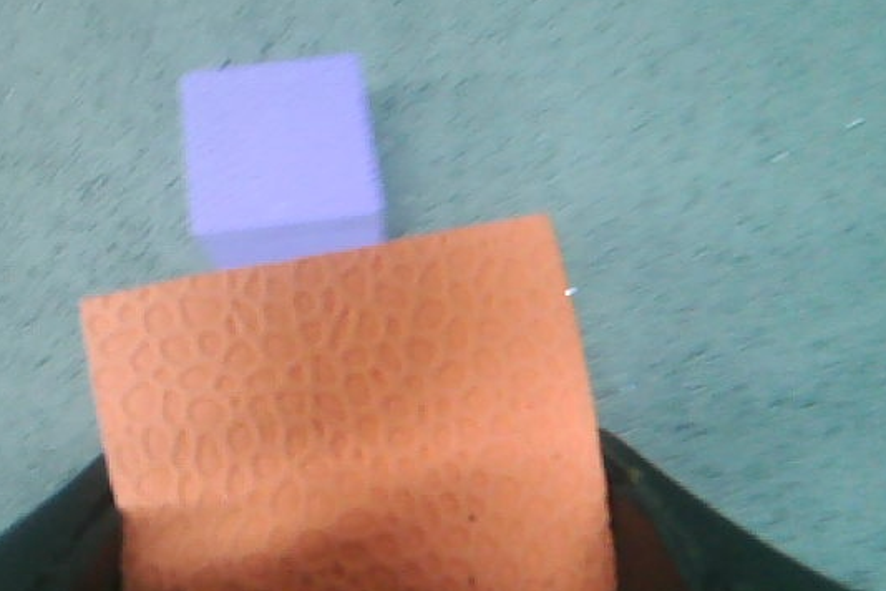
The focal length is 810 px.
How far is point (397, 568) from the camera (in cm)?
9.2
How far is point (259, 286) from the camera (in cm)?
9.7
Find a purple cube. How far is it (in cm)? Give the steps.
Location: (282, 170)
Edge pixels: (186, 172), (374, 149)
Apparent span = √((374 - 186)² + (172 - 149)²) = 189 px
Actual span ≈ 6.2 cm
Depth = focal length × actual span / apparent span = 810 × 6.2 / 189 = 26.6 cm
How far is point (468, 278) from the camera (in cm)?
10.0
